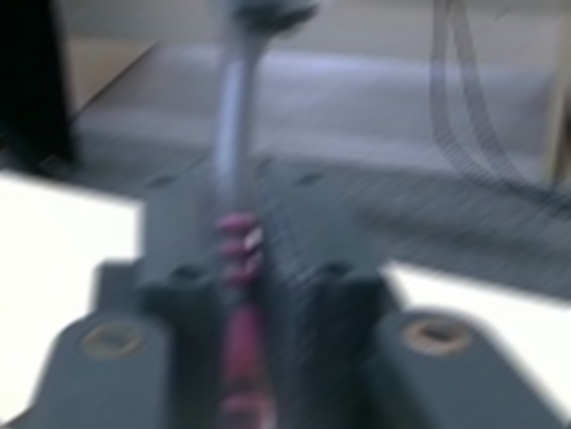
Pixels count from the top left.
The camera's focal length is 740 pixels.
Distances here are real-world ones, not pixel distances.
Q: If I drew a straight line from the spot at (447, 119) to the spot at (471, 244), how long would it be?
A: roughly 0.29 metres
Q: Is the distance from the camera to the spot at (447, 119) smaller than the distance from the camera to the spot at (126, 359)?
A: No
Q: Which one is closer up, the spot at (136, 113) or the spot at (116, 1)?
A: That would be the spot at (116, 1).
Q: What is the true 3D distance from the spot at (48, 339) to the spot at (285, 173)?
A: 0.30 metres or so.
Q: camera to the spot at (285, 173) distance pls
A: The camera is 0.11 metres from the spot at (285, 173).
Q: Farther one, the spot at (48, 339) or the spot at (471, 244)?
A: Looks like the spot at (471, 244).
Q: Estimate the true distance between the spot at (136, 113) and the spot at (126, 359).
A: Approximately 1.91 metres.
